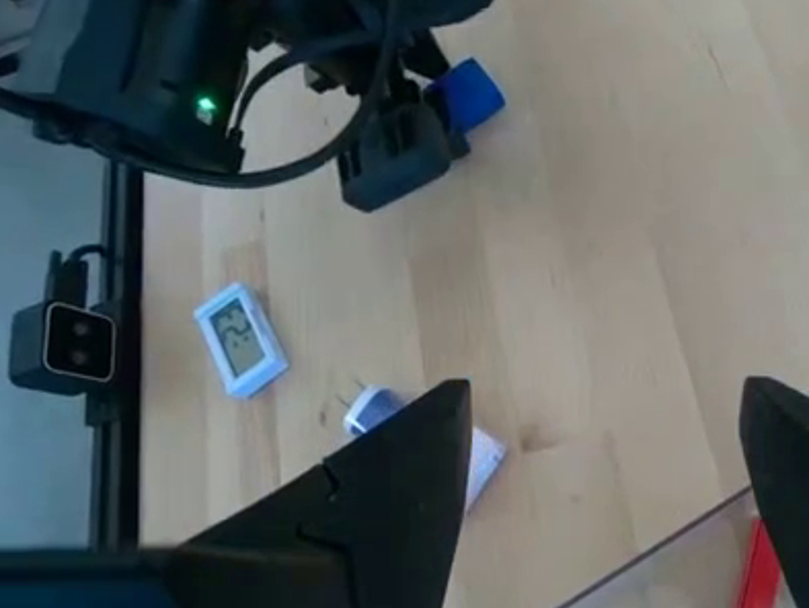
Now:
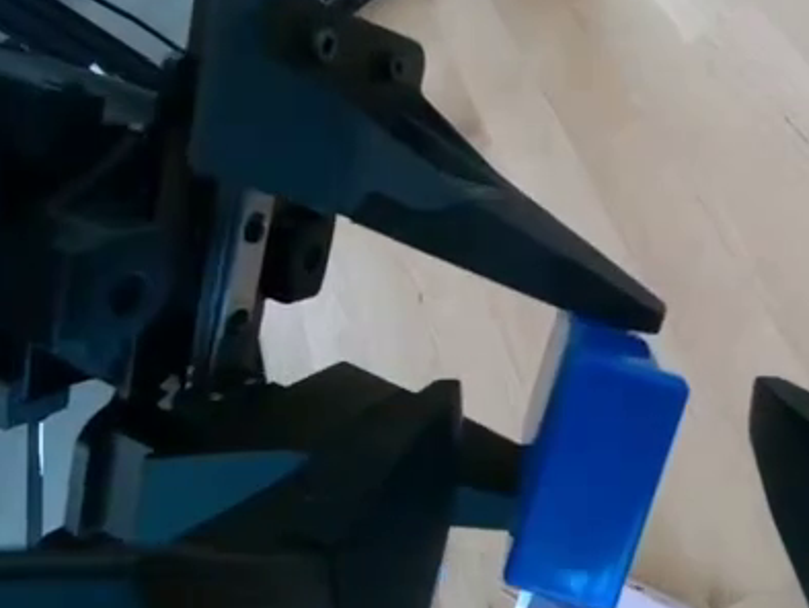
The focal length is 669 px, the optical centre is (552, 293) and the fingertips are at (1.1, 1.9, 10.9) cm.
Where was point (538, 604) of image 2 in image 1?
[366, 412]
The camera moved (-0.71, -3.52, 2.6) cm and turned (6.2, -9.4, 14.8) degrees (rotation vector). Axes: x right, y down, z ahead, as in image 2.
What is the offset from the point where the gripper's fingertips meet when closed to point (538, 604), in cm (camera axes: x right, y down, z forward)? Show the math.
Same point in image 1: (366, 412)
Lens distortion: small
Corrected for the turn = (366, 412) rotated by (-6.2, 9.4, -14.8) degrees = (521, 513)
Shift in y = 513 − 604 = -91 px
Pixels from centre = 513 − 293 = 220 px
Depth = (focal length × move down − pixels from centre × move ahead) / shift = (669 × (-3.52) − 220 × 2.6) / (-91) = (-2354.88 − 572) / (-91) = -2926.88 / (-91) = 32.2 cm
Right of the camera = (x − centre x) × depth / focal length = (538 − 552) × 32.2 / 669 = -0.7 cm
Down from the camera = (y − centre y) × depth / focal length = (604 − 293) × 32.2 / 669 = 15.0 cm
Offset = (right, down, depth) − fingertips = (-0.7, 15.0, 32.2) − (1.1, 1.9, 10.9) = (-1.8, 13.1, 21.3) cm
Between the fingers? no
